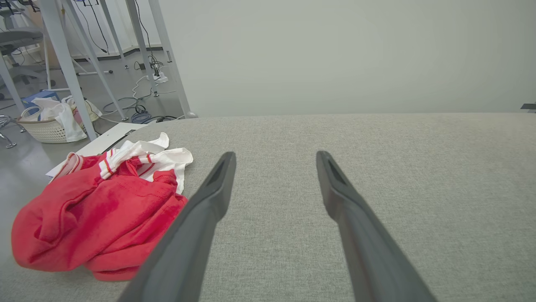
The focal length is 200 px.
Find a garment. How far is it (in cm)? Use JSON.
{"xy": [97, 219], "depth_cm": 21.4}
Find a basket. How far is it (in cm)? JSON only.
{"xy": [47, 131], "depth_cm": 100.9}
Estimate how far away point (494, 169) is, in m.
0.285
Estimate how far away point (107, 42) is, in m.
2.067
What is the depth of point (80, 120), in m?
1.075
